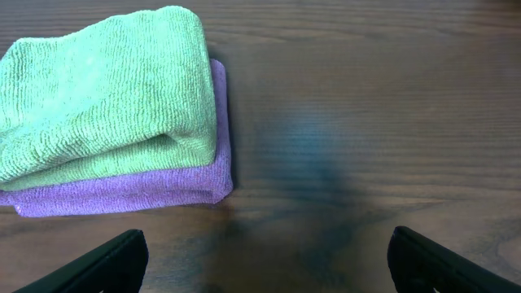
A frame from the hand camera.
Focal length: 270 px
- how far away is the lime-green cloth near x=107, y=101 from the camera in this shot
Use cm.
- Approximately 13.5 cm.
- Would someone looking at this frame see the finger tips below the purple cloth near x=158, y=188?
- Yes.
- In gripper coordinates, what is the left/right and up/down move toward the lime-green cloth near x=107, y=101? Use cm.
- 7.8 cm left / 3.4 cm up.
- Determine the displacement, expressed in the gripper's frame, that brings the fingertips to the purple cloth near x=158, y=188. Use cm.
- 6.6 cm left / 2.6 cm down / 6.9 cm forward.
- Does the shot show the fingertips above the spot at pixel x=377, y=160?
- No.
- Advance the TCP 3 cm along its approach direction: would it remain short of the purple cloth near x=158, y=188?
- Yes.
